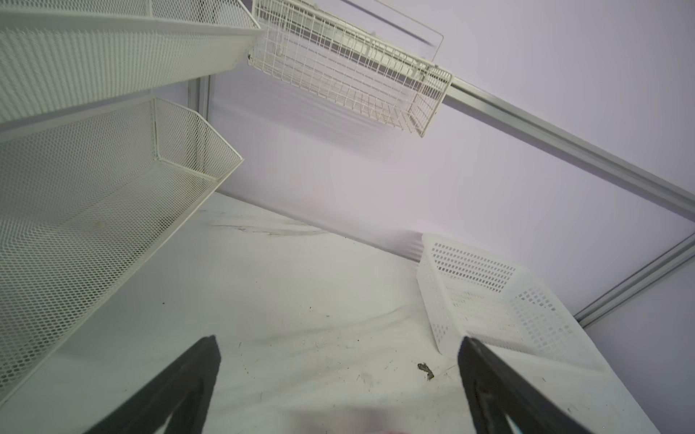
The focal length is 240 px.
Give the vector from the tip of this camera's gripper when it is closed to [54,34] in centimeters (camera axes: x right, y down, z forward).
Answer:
(-12.9, -12.7, 1.6)

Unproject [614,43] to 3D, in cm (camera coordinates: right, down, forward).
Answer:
(46.0, -26.7, 41.0)

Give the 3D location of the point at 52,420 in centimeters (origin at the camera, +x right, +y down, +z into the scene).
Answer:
(-29.8, 20.0, 25.1)

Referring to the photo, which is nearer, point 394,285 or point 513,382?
point 513,382

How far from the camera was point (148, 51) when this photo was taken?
0.16 m

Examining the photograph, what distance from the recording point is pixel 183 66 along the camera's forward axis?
0.21 m

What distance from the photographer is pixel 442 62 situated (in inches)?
17.44

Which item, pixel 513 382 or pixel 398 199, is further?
pixel 398 199

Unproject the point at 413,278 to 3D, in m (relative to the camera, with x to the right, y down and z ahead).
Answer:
(0.181, 0.153, 0.613)

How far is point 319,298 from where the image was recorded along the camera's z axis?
472 millimetres

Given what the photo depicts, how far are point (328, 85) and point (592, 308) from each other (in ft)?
3.15

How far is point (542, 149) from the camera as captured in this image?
0.52 metres

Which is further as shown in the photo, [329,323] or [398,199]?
[398,199]

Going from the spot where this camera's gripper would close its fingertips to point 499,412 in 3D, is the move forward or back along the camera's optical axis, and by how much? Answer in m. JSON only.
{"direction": "back", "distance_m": 0.018}

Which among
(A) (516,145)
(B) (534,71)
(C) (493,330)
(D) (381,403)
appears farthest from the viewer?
(C) (493,330)

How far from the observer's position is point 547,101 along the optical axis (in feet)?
1.52

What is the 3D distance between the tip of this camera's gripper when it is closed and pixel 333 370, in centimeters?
34.1

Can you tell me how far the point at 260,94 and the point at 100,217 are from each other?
34.1 centimetres

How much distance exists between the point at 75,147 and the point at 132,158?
0.09 meters

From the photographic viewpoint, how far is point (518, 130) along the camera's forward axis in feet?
1.65

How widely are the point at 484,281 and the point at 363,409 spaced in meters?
0.47

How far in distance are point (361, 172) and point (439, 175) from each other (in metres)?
0.18

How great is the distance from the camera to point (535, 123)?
0.46 meters

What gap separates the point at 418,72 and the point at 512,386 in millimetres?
476

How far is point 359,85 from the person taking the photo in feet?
1.55

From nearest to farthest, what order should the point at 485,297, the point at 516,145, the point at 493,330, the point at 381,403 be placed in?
the point at 381,403
the point at 516,145
the point at 493,330
the point at 485,297

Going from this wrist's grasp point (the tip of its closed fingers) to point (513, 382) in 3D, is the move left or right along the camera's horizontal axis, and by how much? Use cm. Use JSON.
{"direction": "right", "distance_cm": 5.1}
